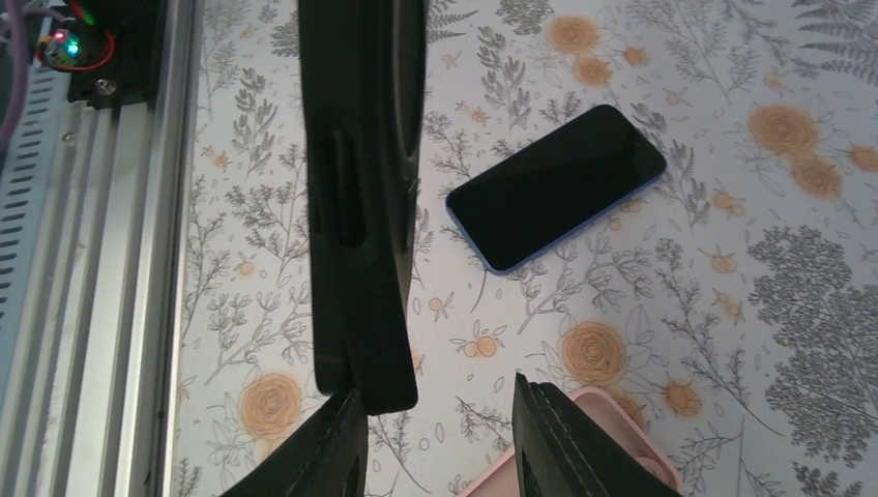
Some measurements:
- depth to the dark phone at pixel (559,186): 0.309m
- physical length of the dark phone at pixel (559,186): 0.148m
